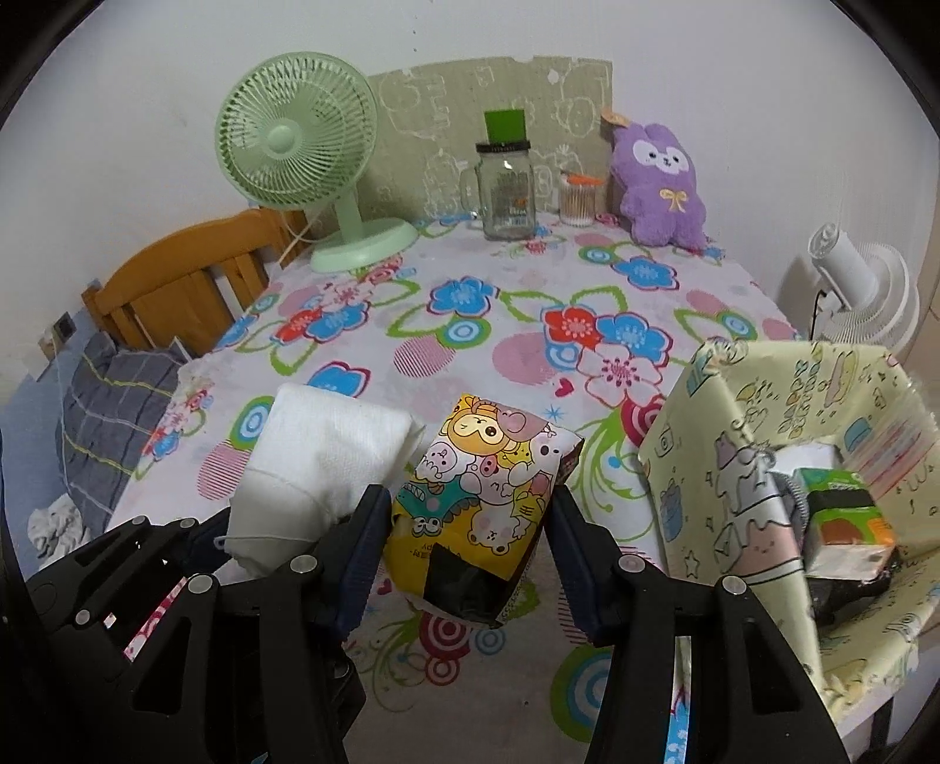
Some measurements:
**Does a 9 centimeters opening suffice to grasp the colourful cartoon-printed soft pack at pixel 482,500 across its width?**
yes

**Estimate depth: the colourful cartoon-printed soft pack at pixel 482,500. Tell me briefly.**
Somewhere near 11.1 centimeters.

**Give the depth of the pale yellow cartoon-printed box at pixel 705,471 relative to the camera. Tell me briefly.**
It's about 11.9 centimeters away.

**the depth at the purple plush rabbit at pixel 658,183? Tell me briefly.**
37.8 centimeters.

